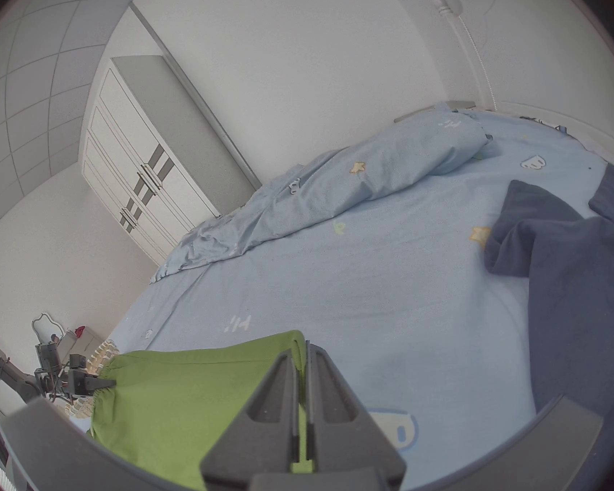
Q: For this image, determine the depth of point (396, 135).
(A) 367 mm
(B) 83 mm
(C) 175 mm
(D) 770 mm
A: A
Q: What's the depth of point (272, 166) in this frame?
(A) 406 mm
(B) 1433 mm
(C) 763 mm
A: B
Q: What depth does the camera see point (218, 170) at?
(A) 1257 mm
(B) 728 mm
(C) 245 mm
(D) 422 mm
A: A
Q: Estimate how far from the lens point (255, 248) is.
(A) 450 mm
(B) 233 mm
A: A
Q: Estimate the camera's range to point (388, 258).
(A) 25 mm
(B) 52 mm
(C) 105 mm
(D) 216 mm
A: D
Q: Camera distance of point (350, 267)?
(A) 161 mm
(B) 355 mm
(C) 239 mm
A: C
